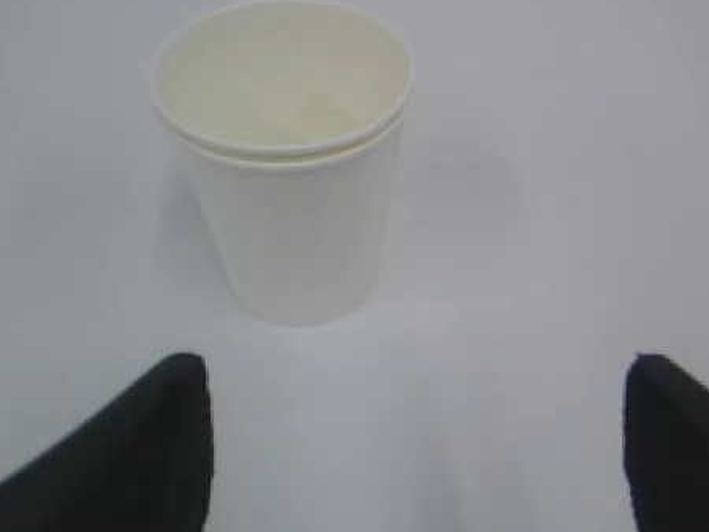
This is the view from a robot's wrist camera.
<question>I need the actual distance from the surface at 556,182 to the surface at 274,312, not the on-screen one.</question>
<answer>about 134 mm</answer>
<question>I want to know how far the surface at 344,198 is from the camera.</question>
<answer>about 230 mm</answer>
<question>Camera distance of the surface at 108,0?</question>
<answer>about 422 mm</answer>
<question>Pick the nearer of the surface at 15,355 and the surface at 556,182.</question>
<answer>the surface at 15,355</answer>
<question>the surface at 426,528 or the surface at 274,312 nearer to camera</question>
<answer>the surface at 426,528</answer>
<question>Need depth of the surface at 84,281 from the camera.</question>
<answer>about 295 mm</answer>
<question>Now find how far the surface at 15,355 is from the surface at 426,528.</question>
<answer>about 149 mm</answer>
